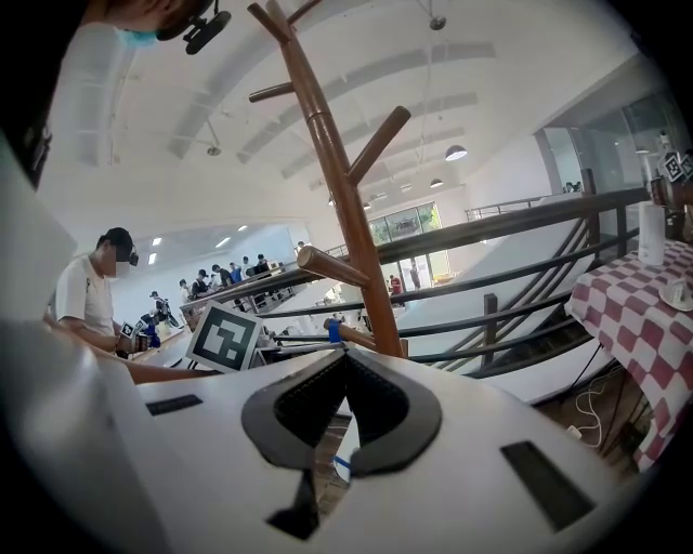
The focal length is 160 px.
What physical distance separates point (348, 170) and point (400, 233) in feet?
21.05

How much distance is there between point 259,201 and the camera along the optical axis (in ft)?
11.72

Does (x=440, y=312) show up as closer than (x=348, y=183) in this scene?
No

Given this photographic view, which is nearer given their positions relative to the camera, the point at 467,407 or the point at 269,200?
the point at 467,407

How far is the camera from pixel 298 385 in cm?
6.4

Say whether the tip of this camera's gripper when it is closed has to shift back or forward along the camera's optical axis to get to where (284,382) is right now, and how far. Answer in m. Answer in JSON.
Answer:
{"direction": "back", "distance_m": 0.042}

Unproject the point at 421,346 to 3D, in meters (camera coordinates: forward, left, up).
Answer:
(2.477, -1.240, -1.247)

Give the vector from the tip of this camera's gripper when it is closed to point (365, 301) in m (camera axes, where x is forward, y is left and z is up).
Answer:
(0.083, -0.028, 0.019)

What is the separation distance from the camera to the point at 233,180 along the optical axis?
2909 millimetres

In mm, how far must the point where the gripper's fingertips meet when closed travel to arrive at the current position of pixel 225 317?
127

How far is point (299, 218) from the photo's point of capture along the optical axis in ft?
15.56

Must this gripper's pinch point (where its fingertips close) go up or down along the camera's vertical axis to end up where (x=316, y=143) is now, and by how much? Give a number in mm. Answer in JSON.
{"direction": "up", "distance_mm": 196}

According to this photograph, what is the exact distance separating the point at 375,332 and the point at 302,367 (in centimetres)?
13.2

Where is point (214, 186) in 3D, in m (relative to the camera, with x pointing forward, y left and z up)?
(2.579, 2.716, 1.761)

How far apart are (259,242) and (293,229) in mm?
1121

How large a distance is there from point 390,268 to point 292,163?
4949 millimetres

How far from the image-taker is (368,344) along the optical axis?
21.5 cm

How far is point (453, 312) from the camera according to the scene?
78.23 inches

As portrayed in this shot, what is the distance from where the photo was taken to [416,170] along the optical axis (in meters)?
4.94

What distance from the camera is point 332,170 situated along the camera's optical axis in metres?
0.15

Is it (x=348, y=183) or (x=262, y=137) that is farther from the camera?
(x=262, y=137)

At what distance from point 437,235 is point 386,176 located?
5.82 m

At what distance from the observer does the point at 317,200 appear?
5.29m

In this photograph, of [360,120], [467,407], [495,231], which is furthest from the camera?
[360,120]

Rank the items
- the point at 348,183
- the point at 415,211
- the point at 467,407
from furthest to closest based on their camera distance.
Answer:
the point at 415,211 > the point at 348,183 > the point at 467,407

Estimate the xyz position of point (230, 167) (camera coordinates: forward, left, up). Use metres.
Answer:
(2.764, 2.577, 2.313)

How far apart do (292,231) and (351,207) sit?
513.3 cm
